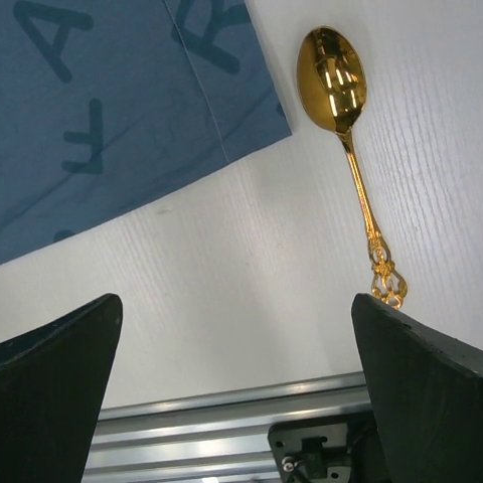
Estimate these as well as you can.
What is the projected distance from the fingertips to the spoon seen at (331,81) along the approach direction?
About 15.2 centimetres.
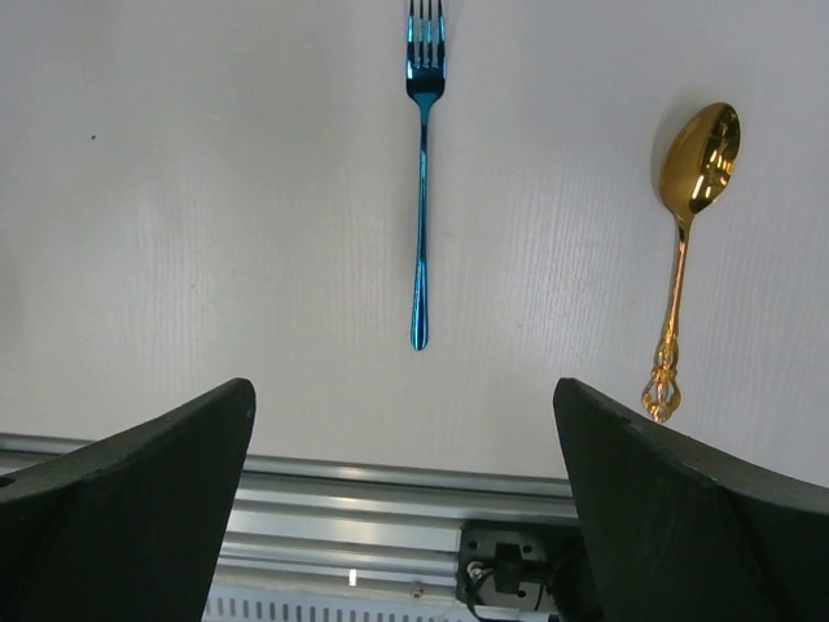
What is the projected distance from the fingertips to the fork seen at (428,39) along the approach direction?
About 23.7 centimetres.
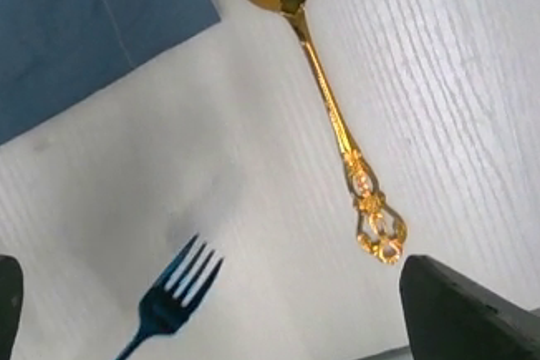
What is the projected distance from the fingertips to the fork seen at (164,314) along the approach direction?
About 6.5 centimetres.
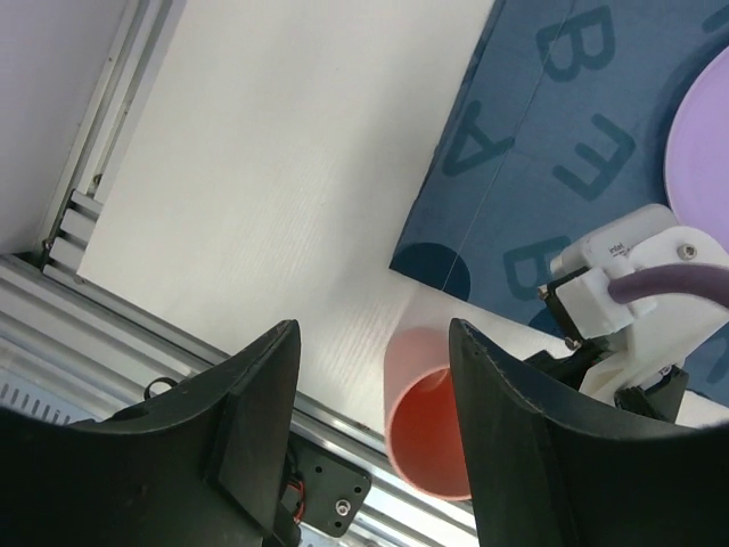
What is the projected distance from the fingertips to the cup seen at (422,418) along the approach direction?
About 4.9 centimetres.
